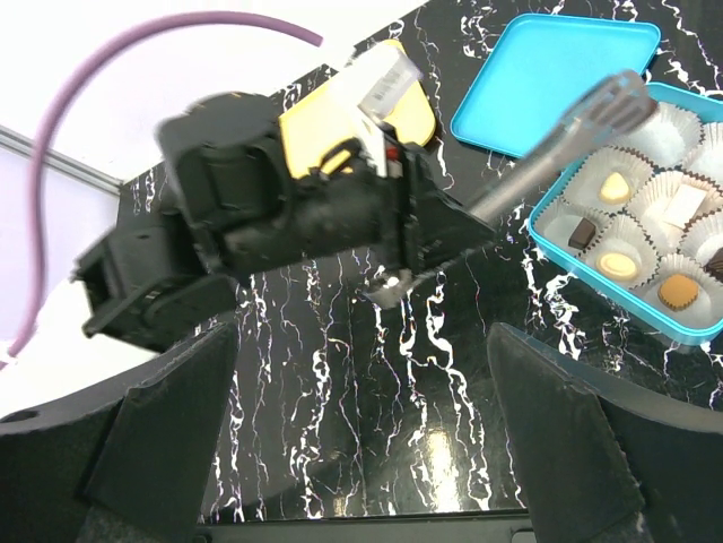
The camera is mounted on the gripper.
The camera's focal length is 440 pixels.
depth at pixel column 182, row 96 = 83.8 cm.
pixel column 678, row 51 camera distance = 46.8 cm.
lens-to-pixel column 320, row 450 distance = 55.3 cm.
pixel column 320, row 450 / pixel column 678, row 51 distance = 60.9 cm.
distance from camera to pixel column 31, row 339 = 28.0 cm.
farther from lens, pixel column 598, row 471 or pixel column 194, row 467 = Pixel column 194, row 467.
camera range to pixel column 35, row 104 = 82.3 cm.
